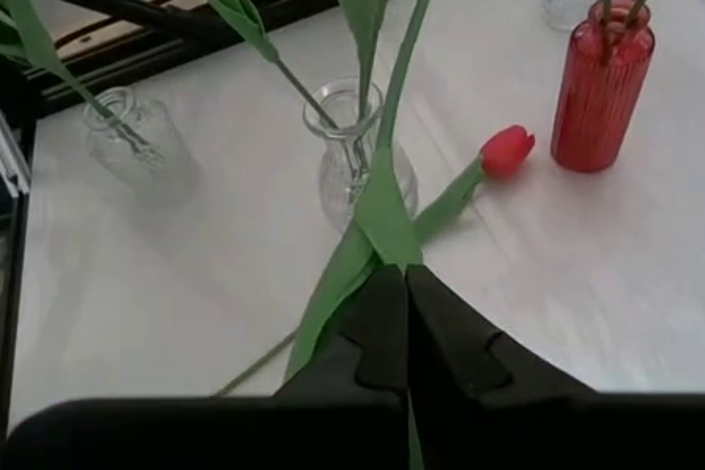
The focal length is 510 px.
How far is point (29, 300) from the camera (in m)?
0.468
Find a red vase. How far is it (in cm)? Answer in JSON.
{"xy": [601, 87], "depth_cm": 33.5}
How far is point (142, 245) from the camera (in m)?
0.473
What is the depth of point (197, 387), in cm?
38.4
